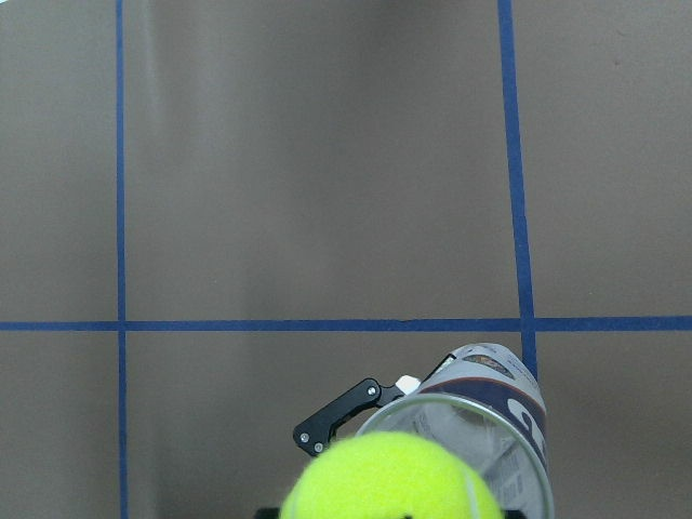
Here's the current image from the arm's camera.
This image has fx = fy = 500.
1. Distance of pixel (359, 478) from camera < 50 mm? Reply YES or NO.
NO
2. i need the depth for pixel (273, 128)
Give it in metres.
Estimated at 0.463 m.
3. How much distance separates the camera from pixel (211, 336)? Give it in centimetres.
The depth is 48.0 cm.
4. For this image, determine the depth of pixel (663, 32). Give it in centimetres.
I'd estimate 34.7 cm.
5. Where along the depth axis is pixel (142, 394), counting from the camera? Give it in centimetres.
I'd say 50.9 cm.
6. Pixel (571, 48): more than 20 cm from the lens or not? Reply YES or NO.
YES
